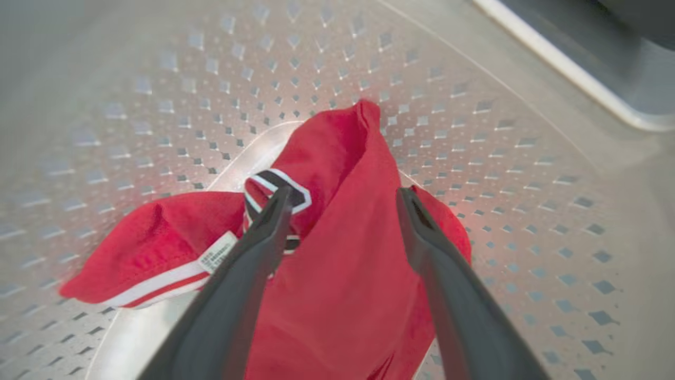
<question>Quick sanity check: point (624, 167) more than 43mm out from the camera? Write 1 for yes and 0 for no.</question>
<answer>1</answer>
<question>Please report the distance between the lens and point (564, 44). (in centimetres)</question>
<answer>27.4cm.</answer>
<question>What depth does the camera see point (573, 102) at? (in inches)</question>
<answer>3.6in.</answer>
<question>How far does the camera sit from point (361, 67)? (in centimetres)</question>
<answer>12.8cm.</answer>
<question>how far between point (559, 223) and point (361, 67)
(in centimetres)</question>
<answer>12.8cm.</answer>
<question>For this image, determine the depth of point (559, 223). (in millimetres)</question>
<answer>130mm.</answer>
